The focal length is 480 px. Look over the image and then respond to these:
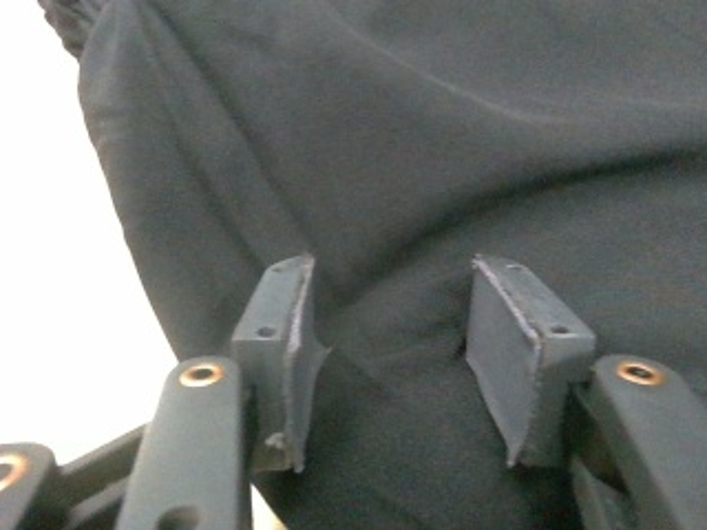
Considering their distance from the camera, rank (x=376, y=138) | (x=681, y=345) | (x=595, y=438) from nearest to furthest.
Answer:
(x=595, y=438) → (x=681, y=345) → (x=376, y=138)

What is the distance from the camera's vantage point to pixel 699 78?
0.155 m

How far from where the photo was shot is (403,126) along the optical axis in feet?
0.507

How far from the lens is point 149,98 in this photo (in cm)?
16.5

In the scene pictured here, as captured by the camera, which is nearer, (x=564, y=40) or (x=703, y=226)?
(x=703, y=226)

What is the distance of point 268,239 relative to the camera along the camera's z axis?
0.144 metres

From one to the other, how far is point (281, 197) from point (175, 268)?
0.040 metres

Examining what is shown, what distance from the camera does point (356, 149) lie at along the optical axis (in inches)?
6.09

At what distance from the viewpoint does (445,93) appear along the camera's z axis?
0.518ft

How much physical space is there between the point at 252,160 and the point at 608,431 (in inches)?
5.13

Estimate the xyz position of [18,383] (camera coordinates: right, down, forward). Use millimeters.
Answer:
(-81, 29, 114)

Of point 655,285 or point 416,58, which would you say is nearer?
point 655,285

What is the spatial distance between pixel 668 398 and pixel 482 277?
40 millimetres

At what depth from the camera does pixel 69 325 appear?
0.122 metres

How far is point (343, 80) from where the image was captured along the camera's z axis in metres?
0.164

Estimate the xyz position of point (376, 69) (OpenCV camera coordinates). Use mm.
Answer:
(8, -67, 164)

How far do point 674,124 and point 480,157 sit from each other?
0.054m

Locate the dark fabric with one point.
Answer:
(398, 354)
